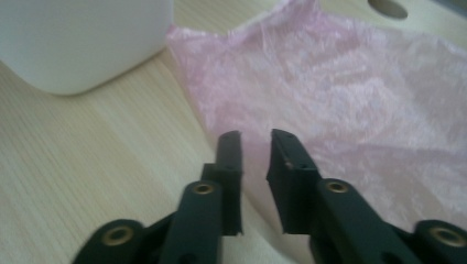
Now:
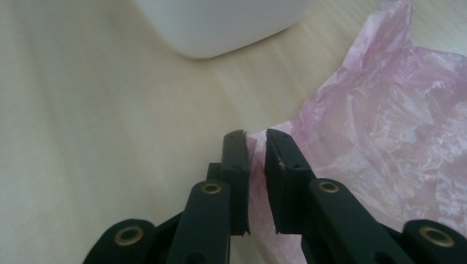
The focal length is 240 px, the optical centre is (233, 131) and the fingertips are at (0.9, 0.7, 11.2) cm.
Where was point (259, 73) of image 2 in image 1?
[136, 94]
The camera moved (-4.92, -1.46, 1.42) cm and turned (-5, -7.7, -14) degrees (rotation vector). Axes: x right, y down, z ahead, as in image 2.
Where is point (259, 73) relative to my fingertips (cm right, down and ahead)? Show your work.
Same point in image 1: (136, 94)
Lens distortion: small
With the camera's turn undone = (136, 94) rotated by (5, 7.7, 14) degrees = (184, 56)
Shift in x = 184 - 259 = -75 px
Pixels from centre = 184 - 233 = -49 px
Depth = (focal length * move right - pixels from centre * move ahead) / shift = (240 * (-4.92) - (-49) * 1.42) / (-75) = (-1180.8 - (-69.58)) / (-75) = -1111.22 / (-75) = 14.8 cm
Right of the camera = (x - centre x) * depth / focal length = (259 - 233) * 14.8 / 240 = 1.6 cm
Down from the camera = (y - centre y) * depth / focal length = (73 - 131) * 14.8 / 240 = -3.6 cm
From the fingertips = (right, down, depth) - fingertips = (1.6, -3.6, 14.8) - (0.9, 0.7, 11.2) = (0.7, -4.3, 3.6) cm
Would the fingertips close on that exact spot? no
